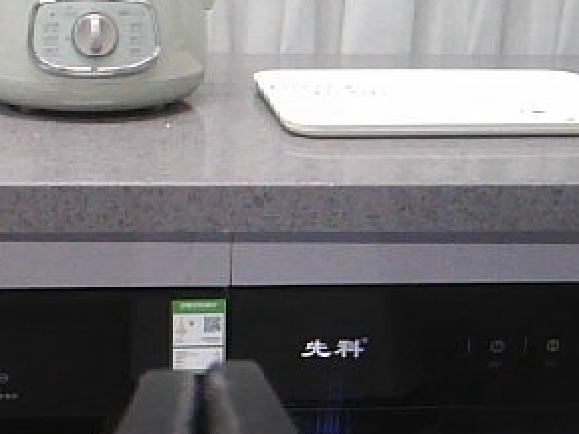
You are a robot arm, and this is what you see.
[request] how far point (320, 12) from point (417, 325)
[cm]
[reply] Around 65.9 cm
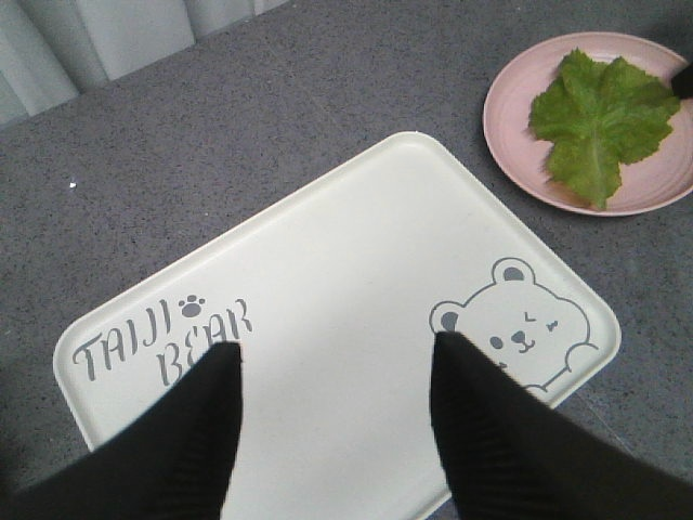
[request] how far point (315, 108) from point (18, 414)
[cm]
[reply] Around 37.1 cm
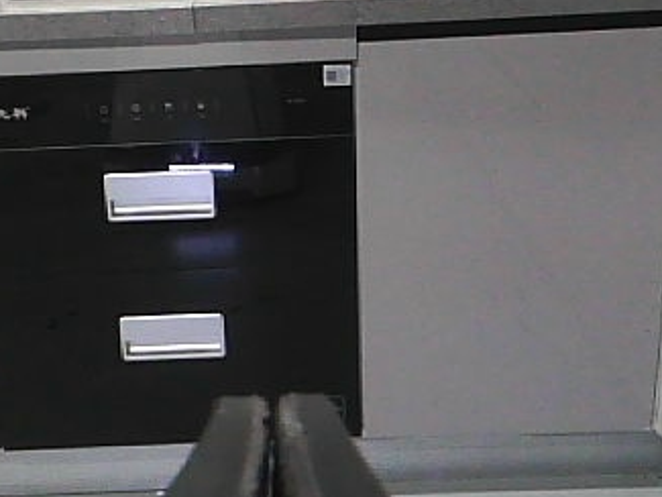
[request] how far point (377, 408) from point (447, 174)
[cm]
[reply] Around 41.6 cm
